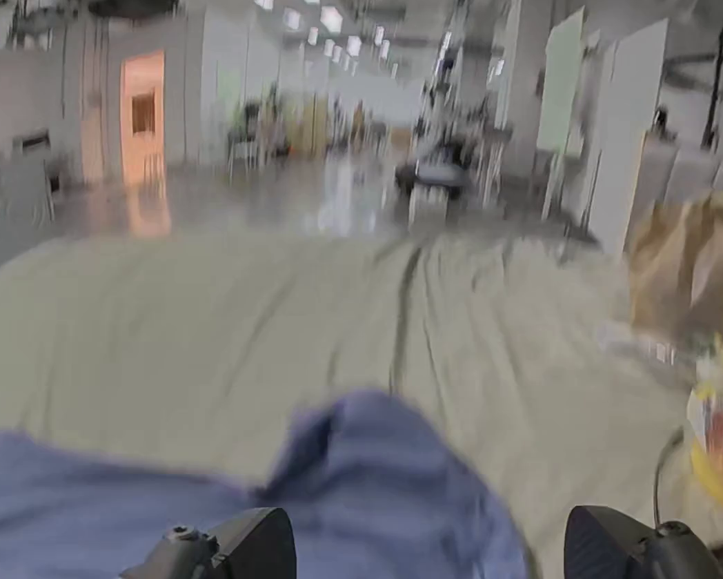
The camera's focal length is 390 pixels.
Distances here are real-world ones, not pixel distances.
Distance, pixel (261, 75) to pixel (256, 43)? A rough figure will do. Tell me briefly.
That's roughly 66 cm.
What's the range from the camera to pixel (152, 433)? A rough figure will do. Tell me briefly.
Somewhere near 37 cm.
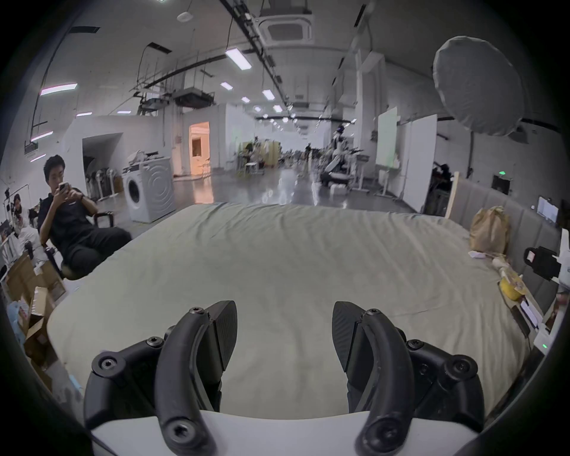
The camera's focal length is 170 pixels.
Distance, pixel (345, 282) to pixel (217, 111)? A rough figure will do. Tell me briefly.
That's roughly 724 cm.
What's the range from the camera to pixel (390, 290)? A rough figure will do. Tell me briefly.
Somewhere near 38 cm.
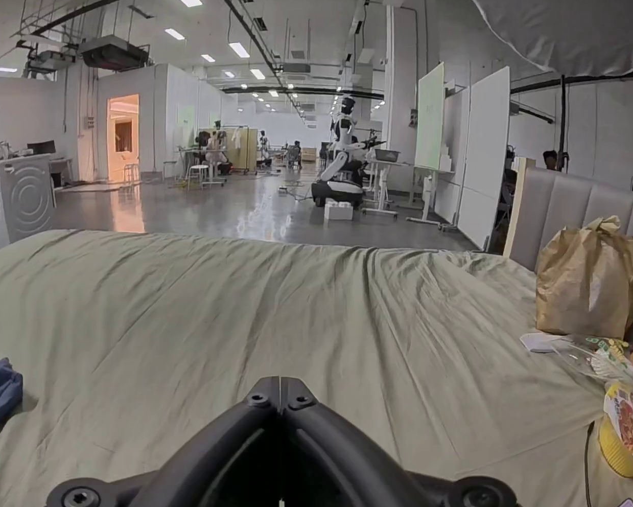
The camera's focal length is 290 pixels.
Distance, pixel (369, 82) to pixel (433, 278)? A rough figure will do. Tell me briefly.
That's roughly 705 cm.
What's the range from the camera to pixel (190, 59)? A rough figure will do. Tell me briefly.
Somewhere near 597 cm.
